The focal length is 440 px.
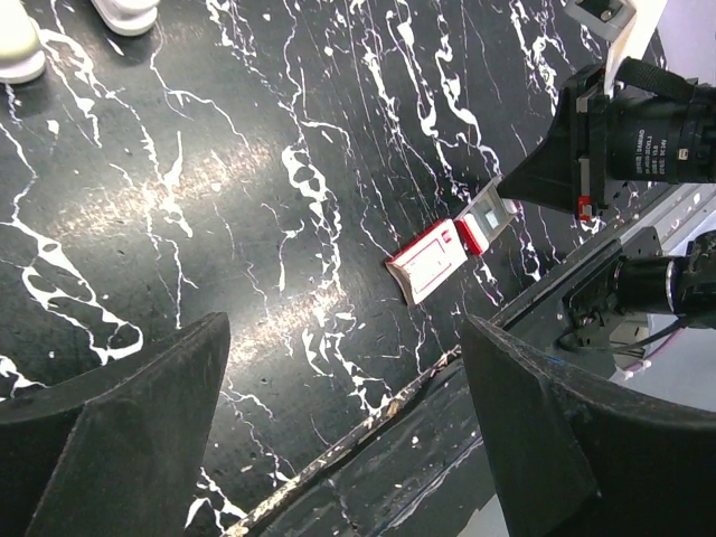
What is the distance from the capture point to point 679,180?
28.1 cm

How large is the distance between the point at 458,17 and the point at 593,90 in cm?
16.4

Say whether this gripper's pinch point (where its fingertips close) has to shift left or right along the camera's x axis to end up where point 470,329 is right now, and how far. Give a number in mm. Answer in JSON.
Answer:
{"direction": "right", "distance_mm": 40}

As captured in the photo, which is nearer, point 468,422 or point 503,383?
point 503,383

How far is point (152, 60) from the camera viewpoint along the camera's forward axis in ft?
0.858

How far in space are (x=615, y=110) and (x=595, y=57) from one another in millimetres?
278

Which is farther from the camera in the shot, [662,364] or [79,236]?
[662,364]

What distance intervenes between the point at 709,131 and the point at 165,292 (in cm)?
33.7

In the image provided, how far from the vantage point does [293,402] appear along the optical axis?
29.8 centimetres

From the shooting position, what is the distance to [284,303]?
0.298m

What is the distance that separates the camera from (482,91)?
402 mm

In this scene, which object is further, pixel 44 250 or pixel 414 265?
pixel 414 265

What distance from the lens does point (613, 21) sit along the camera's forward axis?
26.3 cm

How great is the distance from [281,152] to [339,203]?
0.180 feet

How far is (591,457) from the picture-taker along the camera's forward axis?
0.070 metres

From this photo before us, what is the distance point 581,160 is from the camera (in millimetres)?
303

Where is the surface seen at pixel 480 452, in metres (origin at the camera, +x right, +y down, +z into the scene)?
(0.115, 0.158, 0.382)

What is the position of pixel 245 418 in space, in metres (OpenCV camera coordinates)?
(-0.067, 0.095, 0.282)

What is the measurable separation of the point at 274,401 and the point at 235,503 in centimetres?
6.7

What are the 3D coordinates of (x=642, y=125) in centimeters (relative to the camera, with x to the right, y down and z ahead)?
(18.7, -9.4, 27.7)

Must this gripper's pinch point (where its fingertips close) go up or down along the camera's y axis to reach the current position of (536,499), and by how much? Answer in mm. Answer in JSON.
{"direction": "down", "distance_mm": 29}

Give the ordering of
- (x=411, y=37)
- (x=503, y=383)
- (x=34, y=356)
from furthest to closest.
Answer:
1. (x=411, y=37)
2. (x=34, y=356)
3. (x=503, y=383)

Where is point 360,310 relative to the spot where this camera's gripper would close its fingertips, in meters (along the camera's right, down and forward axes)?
(0.010, 0.010, 0.179)

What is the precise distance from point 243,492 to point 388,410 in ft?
0.394

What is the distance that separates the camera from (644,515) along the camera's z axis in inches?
2.44

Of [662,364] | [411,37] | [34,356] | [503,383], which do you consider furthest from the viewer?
[662,364]

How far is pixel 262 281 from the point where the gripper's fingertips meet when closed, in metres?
0.153
